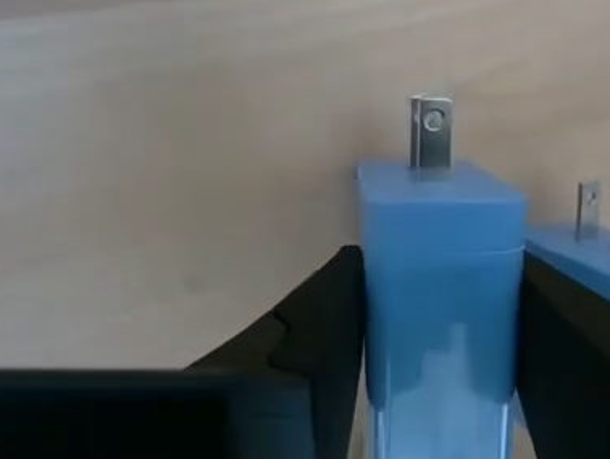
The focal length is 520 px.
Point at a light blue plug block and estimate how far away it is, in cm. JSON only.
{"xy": [444, 223], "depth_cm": 8.3}
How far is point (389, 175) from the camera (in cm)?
10.4
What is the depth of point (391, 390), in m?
0.087
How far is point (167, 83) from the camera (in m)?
0.109
